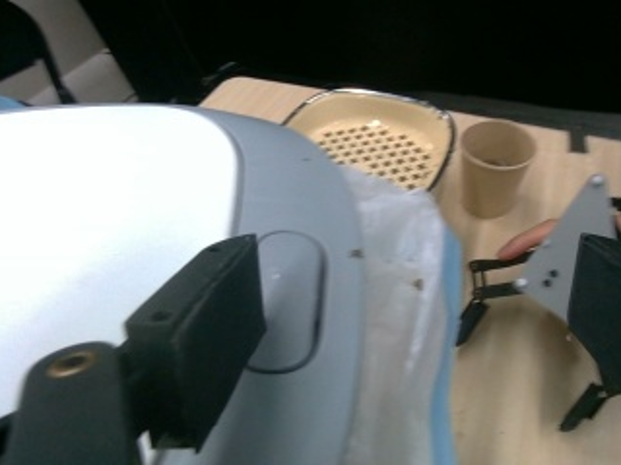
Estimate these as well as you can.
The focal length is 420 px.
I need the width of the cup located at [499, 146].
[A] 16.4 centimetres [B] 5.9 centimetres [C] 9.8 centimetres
[B] 5.9 centimetres
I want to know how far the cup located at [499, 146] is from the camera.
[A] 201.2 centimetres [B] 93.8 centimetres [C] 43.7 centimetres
[C] 43.7 centimetres
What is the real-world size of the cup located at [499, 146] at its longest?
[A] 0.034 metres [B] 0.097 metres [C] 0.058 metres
[B] 0.097 metres
